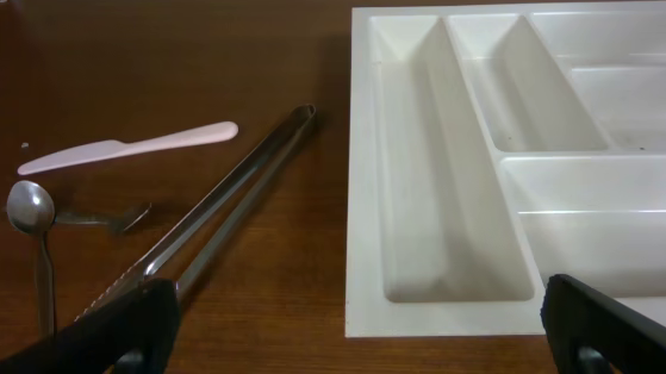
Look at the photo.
In this image, the metal spoon @ (30,200) sits on the gripper's left.
